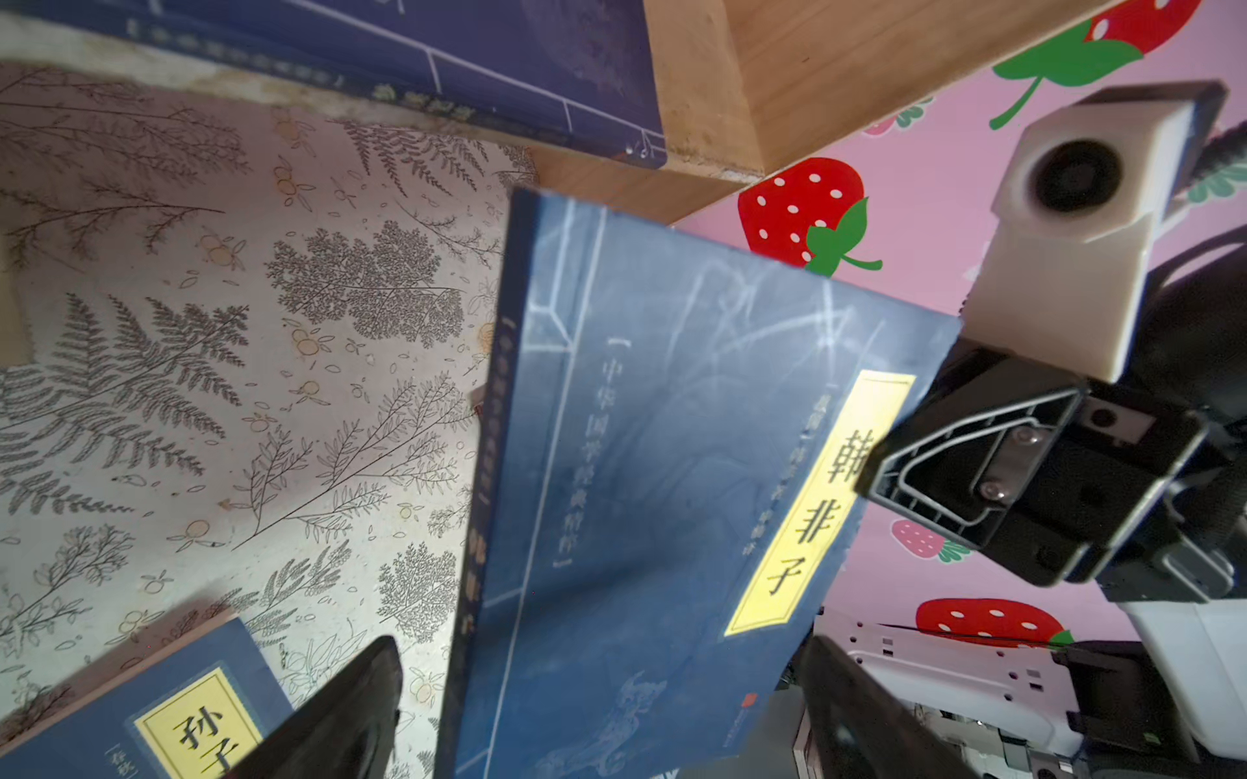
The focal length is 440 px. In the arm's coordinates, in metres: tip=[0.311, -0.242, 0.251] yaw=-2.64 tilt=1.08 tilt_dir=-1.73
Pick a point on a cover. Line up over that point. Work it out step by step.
Cover: at (642, 471)
Spot straight below the gripper: (565, 643)
Error right in the picture ~ -0.006 m (measured in the arm's xy plane; from this camera angle, the point appears right of the landing spot)
Error up in the picture ~ 0.035 m
Picture right, in the arm's axes = (cos(yaw), sin(yaw)) = (cos(-2.64), sin(-2.64)) = (-0.877, -0.481)
Picture up, in the arm's axes = (-sin(yaw), cos(yaw)) = (0.481, -0.877)
Move = error right * picture right + error up * picture up = -0.006 * (-0.877, -0.481) + 0.035 * (0.481, -0.877) = (0.022, -0.028) m
New position = tip + move = (0.311, -0.242) + (0.022, -0.028) = (0.333, -0.270) m
Distance to move = sqrt(0.022**2 + (-0.028)**2) = 0.036 m
Lined up before the move (within 0.02 m)? 0.036 >= 0.02, so no
